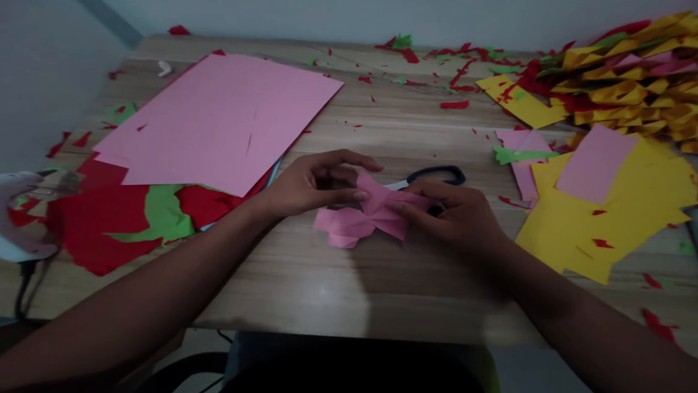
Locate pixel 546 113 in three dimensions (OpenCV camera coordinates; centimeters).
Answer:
(31.2, -17.4, 29.4)

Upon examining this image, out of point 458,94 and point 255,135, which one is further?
point 458,94

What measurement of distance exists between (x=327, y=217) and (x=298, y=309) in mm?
134

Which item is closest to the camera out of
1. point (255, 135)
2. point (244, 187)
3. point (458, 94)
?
point (244, 187)

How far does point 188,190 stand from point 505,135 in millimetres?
454

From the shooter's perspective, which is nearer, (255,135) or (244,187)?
(244,187)

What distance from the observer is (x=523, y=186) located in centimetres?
25.5

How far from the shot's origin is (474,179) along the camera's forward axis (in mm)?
260

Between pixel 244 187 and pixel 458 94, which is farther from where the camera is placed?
pixel 458 94

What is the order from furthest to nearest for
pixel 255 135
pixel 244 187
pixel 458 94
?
pixel 458 94 → pixel 255 135 → pixel 244 187

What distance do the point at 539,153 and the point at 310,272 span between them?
1.225ft

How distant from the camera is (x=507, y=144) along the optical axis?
275 mm

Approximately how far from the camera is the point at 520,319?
20.0 centimetres

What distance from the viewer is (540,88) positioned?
30.9 cm

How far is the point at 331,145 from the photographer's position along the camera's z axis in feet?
0.94

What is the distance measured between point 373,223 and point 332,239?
55 millimetres

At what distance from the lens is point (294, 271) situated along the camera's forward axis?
0.736 feet

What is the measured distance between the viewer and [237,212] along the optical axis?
0.19m

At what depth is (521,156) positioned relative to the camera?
264mm

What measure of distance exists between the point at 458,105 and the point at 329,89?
0.21 metres

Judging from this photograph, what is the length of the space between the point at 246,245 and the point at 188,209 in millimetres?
106

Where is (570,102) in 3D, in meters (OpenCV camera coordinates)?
(0.351, -0.197, 0.291)

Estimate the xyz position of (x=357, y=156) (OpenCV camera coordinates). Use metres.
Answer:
(0.008, -0.049, 0.179)
